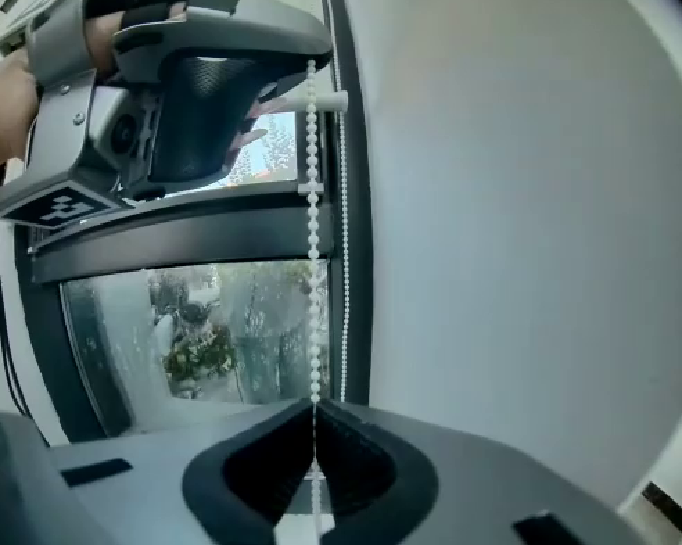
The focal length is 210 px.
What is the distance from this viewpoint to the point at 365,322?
22.6 cm

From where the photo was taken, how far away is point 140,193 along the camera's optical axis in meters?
0.09

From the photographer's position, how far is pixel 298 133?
245 mm

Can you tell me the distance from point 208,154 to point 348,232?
0.15 m

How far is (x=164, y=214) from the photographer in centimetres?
23.6

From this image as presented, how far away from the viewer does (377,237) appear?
22.8cm

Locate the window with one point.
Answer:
[205,322]

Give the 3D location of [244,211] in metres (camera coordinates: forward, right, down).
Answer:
(0.255, -0.124, -0.083)

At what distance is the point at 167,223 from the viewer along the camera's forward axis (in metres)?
0.24

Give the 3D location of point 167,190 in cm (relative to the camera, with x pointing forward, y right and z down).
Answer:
(9.6, -9.9, -5.1)

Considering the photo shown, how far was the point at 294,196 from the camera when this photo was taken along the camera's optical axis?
253mm

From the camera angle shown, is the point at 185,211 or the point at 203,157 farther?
the point at 185,211

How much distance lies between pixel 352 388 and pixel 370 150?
0.27m

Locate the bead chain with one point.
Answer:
(312, 226)

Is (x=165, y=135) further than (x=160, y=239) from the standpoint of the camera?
No

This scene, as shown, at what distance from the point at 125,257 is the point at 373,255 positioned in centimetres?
37.5

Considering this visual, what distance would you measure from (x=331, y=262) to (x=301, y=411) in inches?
8.50

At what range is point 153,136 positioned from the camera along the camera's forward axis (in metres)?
0.07
